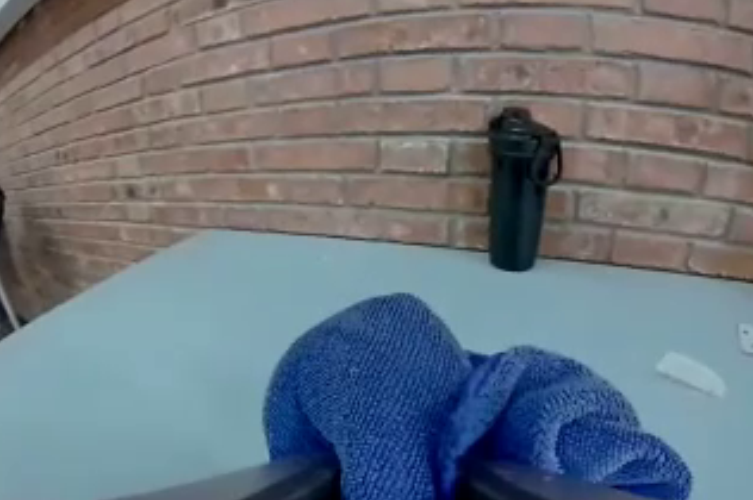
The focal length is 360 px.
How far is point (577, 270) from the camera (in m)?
0.494
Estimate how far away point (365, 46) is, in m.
0.489
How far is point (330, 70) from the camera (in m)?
0.521
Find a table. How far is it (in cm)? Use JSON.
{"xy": [115, 358], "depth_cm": 33.8}
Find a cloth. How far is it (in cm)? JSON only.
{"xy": [415, 394], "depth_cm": 9.4}
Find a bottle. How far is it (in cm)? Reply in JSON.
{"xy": [523, 189], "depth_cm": 44.1}
